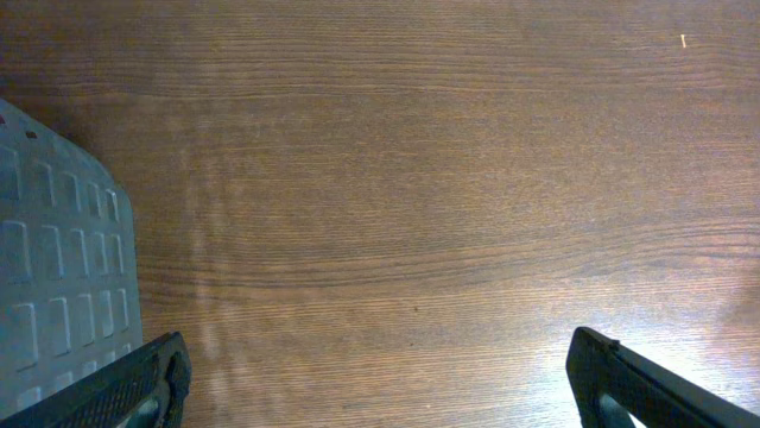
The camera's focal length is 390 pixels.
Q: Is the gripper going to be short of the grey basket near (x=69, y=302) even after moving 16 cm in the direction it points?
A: no
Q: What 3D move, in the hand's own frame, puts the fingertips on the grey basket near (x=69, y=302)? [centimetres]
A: 17.4 to the left, 6.6 down, 9.9 forward
